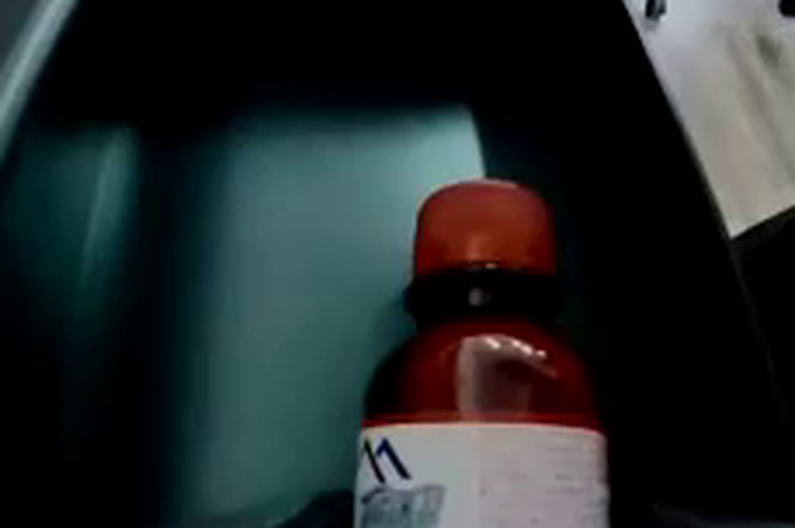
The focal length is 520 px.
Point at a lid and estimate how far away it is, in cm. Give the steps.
Position in the image: (477, 224)
Endpoints: (417, 229), (549, 226)
Size in pixels = √((549 - 417)² + (229 - 226)²) = 132 px
Actual size ≈ 2.4 cm
Distance from the camera = focal length · actual size / size in pixels = 520 · 2.4 / 132 = 9.5 cm
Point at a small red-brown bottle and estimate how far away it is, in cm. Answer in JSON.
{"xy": [484, 495], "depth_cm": 6.8}
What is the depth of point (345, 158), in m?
0.155
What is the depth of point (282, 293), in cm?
13.6
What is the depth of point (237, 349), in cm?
12.8
